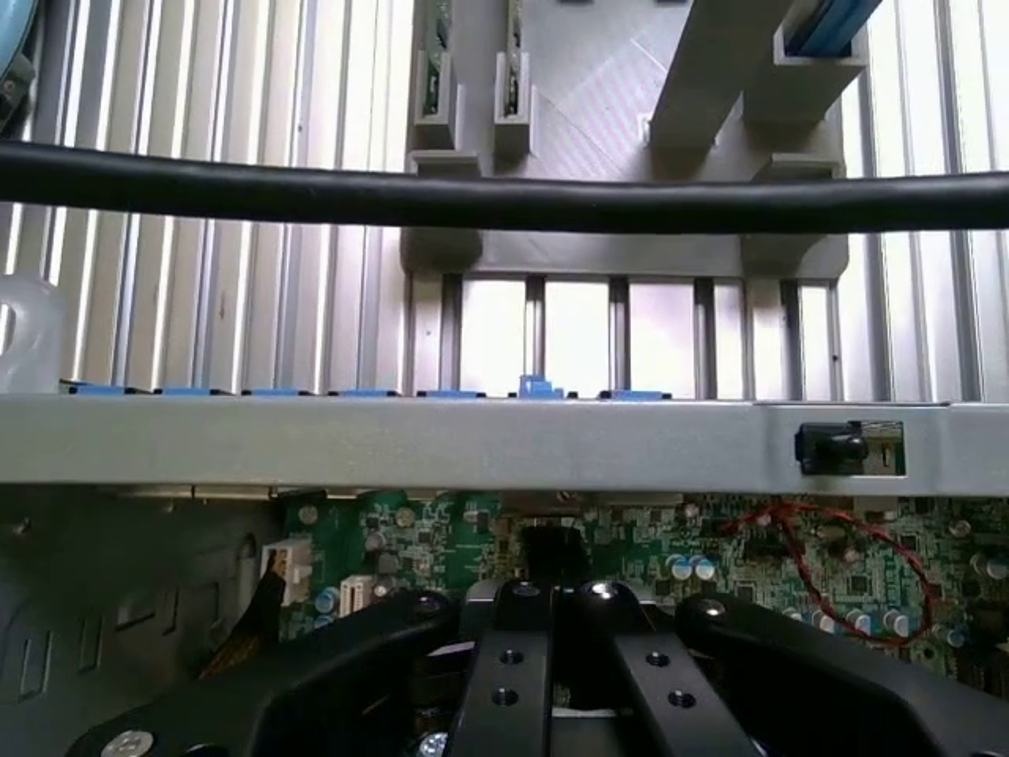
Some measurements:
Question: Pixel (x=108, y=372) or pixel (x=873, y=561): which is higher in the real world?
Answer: pixel (x=873, y=561)

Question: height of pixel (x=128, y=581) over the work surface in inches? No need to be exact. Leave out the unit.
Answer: 4

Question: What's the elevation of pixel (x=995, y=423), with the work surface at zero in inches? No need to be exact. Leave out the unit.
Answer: 7

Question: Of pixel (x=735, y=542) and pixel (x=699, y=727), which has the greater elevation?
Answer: pixel (x=699, y=727)

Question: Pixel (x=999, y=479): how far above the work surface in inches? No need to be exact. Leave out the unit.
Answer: 7

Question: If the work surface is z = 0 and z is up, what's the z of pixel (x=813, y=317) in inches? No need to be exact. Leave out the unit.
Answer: 0

